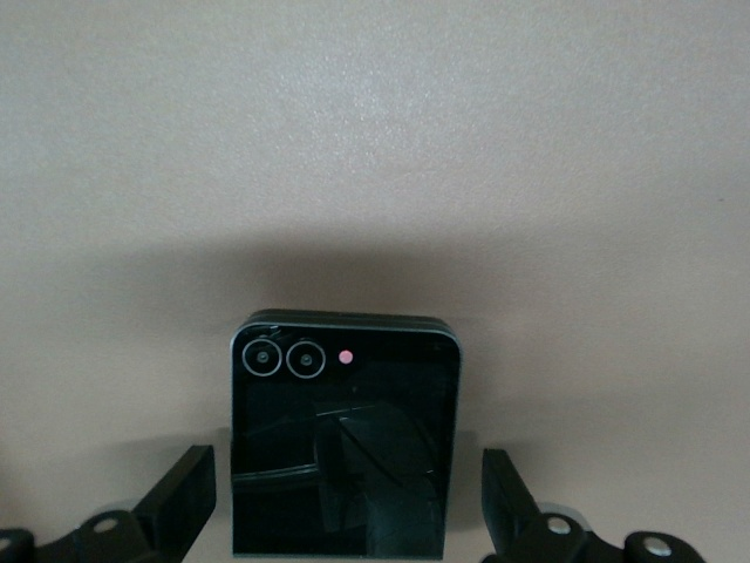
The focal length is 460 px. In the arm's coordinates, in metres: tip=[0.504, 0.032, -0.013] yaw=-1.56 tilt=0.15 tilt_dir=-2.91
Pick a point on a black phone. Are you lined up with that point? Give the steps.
Black phone: at (345, 398)
Where the gripper would land: (350, 458)
Offset right in the picture ≈ 0.000 m
Offset up in the picture ≈ 0.033 m
Picture right, in the arm's axes = (cos(yaw), sin(yaw)) = (cos(-1.56), sin(-1.56)) = (0.011, -1.000)
Picture up, in the arm's axes = (-sin(yaw), cos(yaw)) = (1.000, 0.011)
Move = offset right · picture right + offset up · picture up = 0.000 · (0.011, -1.000) + 0.033 · (1.000, 0.011) = (0.033, 0.000) m
Target = tip + move = (0.504, 0.032) + (0.033, 0.000) = (0.537, 0.032) m
Distance to move = √(0.033² + 0.000²) = 0.033 m
Lined up (within 0.02 m)? 0.033 ≥ 0.02, so no
